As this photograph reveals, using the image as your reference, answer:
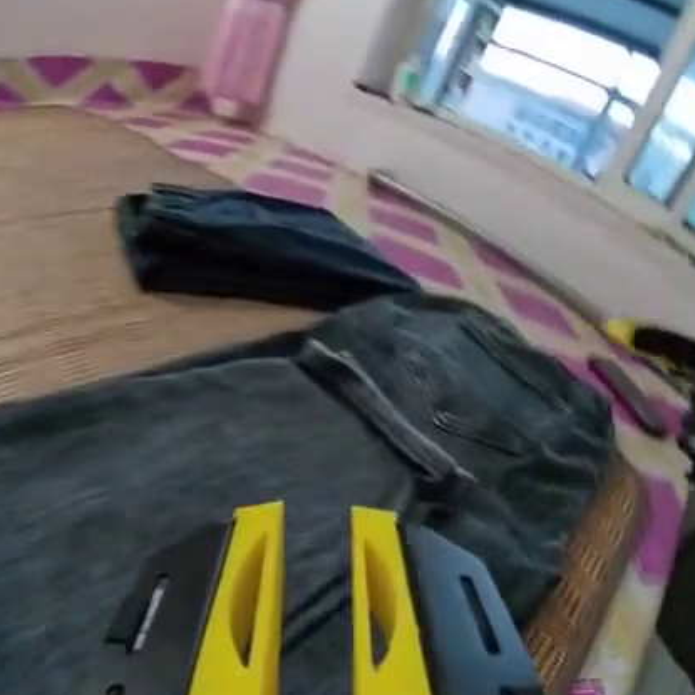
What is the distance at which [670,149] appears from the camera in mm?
1081

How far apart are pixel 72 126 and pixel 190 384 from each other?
118.8 centimetres

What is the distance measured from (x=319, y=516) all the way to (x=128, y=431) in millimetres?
129

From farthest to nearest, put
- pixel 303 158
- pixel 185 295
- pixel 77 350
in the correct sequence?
pixel 303 158 → pixel 185 295 → pixel 77 350

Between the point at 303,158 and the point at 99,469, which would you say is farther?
the point at 303,158

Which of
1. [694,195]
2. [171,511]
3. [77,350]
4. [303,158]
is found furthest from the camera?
[303,158]

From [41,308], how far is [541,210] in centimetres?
113.7

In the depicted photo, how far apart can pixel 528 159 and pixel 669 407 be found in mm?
727

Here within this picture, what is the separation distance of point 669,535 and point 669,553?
0.035 meters

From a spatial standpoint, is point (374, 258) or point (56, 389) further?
point (374, 258)

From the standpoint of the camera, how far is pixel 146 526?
8.65 inches

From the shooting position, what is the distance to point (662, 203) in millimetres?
1085

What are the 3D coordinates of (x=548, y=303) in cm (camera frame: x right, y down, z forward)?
(41.7, -10.9, 96.9)

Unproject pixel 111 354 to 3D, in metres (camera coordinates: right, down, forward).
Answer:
(-0.179, -0.003, 0.341)

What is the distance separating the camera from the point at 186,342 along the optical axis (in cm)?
38.3

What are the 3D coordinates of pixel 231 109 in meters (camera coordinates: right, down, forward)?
(-0.439, -0.988, 1.833)

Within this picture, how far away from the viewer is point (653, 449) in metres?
0.581

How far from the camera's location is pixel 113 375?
1.052ft

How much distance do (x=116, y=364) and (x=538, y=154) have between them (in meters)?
1.214

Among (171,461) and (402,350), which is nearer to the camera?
(171,461)

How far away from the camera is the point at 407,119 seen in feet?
4.561

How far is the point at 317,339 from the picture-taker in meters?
0.420

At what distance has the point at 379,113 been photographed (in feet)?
4.759
